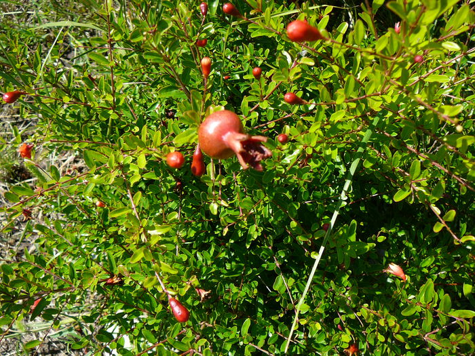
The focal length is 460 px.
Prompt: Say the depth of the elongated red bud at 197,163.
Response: 15.3 inches

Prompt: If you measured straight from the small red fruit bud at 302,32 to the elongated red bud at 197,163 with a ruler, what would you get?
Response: 5.3 inches

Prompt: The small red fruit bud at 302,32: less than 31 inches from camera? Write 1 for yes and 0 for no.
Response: 1

